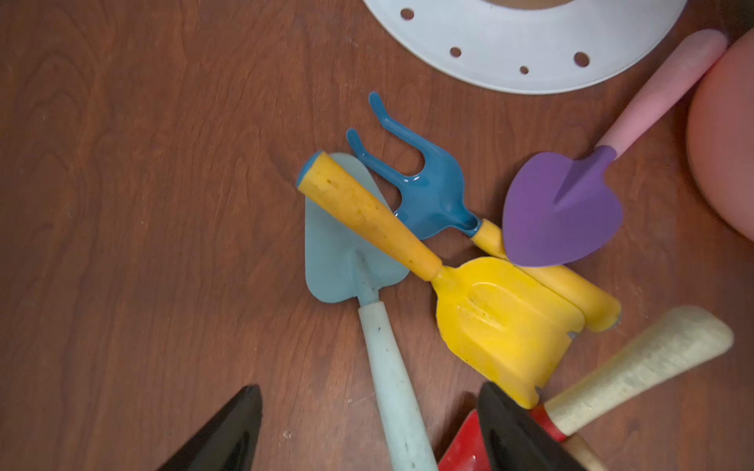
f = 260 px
How deep is the purple trowel relative to the fingertips, in the gripper's pointing direction?
1: 7 inches
2: 4 inches
2: 4 inches
Tell me whether the jaws would still fall short of the yellow scoop at <506, 322> once pushed 2 inches along their axis.
1: No
2: Yes
2: Yes
To point my fingers straight at the white spool, up or down in my image?
1: down
2: up
2: up
In the gripper's own frame, what is the left/right and up/down move toward the purple trowel?
1: 5 inches right; 1 inch down
2: 5 inches right; 1 inch up
3: 5 inches left; 1 inch up
4: 5 inches left; 1 inch down
2: 5 inches right; 1 inch up
You're trying to reach the yellow scoop at <506, 322>. Move left or right?
1: right
2: left
1: right
does the gripper need to shift right to line up with the white spool
1: No
2: Yes
2: Yes
How much more forward travel do the fingers need to be level with the white spool?
1: 7 inches
2: 5 inches
3: 3 inches
1: 7 inches
